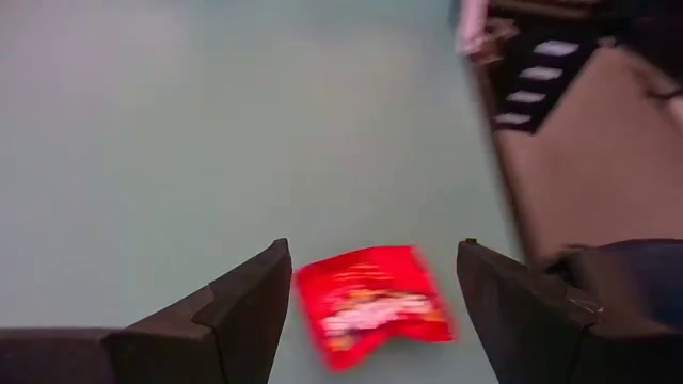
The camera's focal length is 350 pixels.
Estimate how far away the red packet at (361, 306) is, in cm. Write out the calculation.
Actual size ≈ 7.7 cm
Edge pixels: (309, 320), (435, 287)
Size in the image = √((435 − 309)² + (320 − 287)²) = 130 px
Distance = focal length × actual size / size in the image = 350 × 7.7 / 130 = 20.7 cm
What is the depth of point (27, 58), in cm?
29.5
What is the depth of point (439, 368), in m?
0.18
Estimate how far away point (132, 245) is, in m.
0.20
